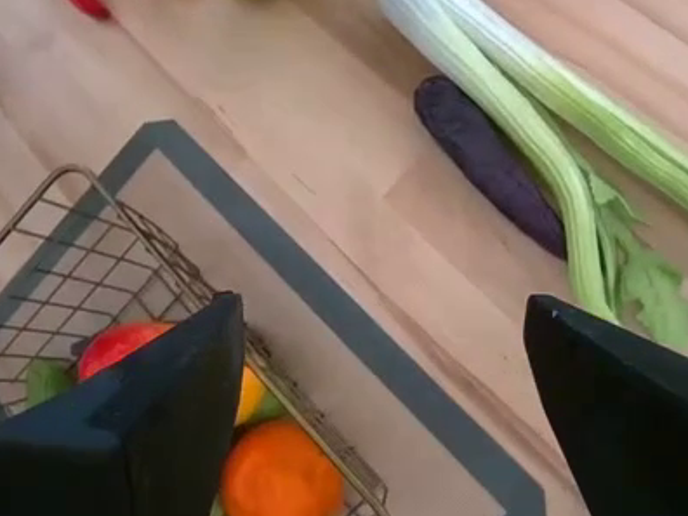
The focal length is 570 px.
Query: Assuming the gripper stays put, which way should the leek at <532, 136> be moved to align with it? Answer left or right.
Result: Left
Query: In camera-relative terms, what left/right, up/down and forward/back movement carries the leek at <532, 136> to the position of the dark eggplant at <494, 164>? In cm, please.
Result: Left by 2.1 cm, then down by 1.6 cm, then forward by 1.0 cm
